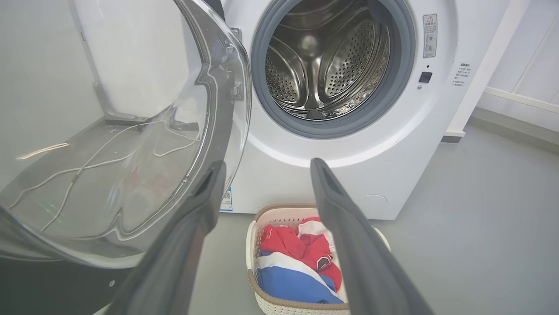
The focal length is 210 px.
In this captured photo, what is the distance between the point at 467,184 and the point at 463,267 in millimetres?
467

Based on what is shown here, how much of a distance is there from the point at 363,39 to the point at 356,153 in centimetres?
48.1

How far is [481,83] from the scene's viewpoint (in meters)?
1.055

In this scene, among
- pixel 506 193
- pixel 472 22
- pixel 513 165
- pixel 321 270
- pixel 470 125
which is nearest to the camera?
pixel 472 22

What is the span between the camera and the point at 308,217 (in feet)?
1.937

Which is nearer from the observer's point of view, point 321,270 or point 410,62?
point 410,62

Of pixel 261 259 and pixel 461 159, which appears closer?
pixel 261 259

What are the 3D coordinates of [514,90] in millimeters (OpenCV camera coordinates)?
(1658, -426, 1405)

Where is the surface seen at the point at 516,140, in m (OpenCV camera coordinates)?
(1.517, -0.072, 1.282)

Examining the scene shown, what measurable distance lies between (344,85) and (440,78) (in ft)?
1.417

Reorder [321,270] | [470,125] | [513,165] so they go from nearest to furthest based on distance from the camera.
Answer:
[321,270] → [513,165] → [470,125]

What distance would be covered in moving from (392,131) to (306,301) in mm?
429

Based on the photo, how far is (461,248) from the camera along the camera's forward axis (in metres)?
0.659

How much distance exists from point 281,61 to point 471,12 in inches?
21.93

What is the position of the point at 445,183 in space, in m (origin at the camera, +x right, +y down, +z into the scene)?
(0.735, 0.142, 0.919)

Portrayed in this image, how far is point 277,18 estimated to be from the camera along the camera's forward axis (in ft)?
1.337

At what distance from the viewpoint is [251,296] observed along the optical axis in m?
0.512

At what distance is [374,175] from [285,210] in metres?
0.264

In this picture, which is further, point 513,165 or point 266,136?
point 513,165

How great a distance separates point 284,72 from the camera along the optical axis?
0.823 m

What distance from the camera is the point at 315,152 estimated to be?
57.1 cm

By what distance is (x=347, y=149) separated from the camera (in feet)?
1.853

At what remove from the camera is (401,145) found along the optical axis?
0.535 meters
